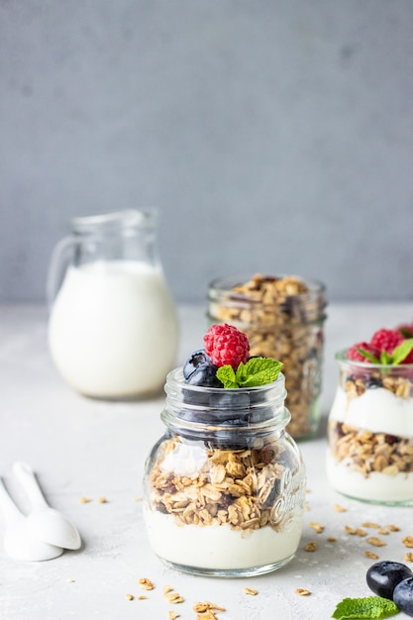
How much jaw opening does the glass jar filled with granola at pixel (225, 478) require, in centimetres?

A gripper closing on the glass jar filled with granola at pixel (225, 478) needs an opening of about 8.1 cm.

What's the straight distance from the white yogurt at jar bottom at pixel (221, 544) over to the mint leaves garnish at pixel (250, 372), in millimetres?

The mint leaves garnish at pixel (250, 372) lies at a distance from the white yogurt at jar bottom at pixel (221, 544) of about 89 mm.

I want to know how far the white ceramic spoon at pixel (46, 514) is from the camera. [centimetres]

The depth of the white ceramic spoon at pixel (46, 514) is 77.1 cm.

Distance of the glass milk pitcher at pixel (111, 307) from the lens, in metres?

In camera coordinates, the glass milk pitcher at pixel (111, 307) has a depth of 1.026 m.

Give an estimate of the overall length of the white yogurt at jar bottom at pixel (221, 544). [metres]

Measured end to end, the white yogurt at jar bottom at pixel (221, 544) is approximately 0.075 m.

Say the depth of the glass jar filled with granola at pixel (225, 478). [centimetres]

The camera sees the glass jar filled with granola at pixel (225, 478) at a depth of 71.2 cm.

